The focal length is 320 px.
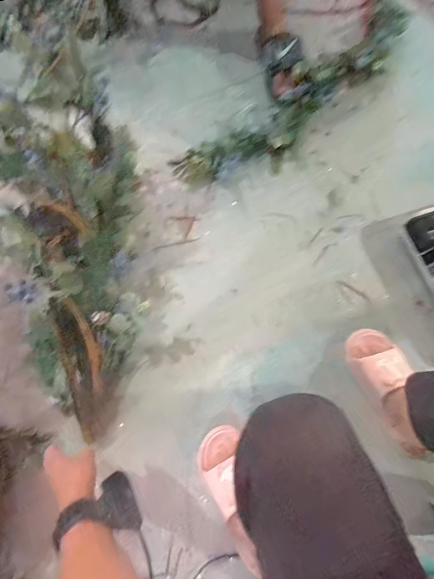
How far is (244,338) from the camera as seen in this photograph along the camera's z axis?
0.70m

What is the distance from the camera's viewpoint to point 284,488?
0.31m

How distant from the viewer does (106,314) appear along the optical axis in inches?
23.22

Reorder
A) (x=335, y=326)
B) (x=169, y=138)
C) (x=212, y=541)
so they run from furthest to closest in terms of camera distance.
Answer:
(x=169, y=138) > (x=335, y=326) > (x=212, y=541)

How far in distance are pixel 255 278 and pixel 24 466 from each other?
582 millimetres

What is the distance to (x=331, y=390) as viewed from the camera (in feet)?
2.23

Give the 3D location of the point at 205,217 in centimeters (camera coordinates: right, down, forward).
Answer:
(-2.5, -16.5, 73.4)

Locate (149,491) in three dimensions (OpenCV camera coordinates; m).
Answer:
(-0.128, 0.385, 0.614)

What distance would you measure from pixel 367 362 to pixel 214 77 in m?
0.83

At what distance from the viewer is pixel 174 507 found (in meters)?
0.60

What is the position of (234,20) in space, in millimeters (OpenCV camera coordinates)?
(52, -781, 927)

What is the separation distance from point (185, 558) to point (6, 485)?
0.35 metres

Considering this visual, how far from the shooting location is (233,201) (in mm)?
738

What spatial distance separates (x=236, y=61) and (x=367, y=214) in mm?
575

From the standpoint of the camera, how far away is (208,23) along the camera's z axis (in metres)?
0.93

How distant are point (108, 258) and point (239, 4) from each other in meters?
0.84

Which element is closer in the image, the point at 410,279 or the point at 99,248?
the point at 99,248

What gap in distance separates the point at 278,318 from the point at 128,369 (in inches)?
13.25

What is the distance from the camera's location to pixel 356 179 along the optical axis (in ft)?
2.52

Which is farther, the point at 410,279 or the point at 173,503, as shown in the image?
the point at 410,279

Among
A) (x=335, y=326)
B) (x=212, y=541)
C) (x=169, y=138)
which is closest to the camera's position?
(x=212, y=541)

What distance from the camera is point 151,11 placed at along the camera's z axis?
0.91 meters
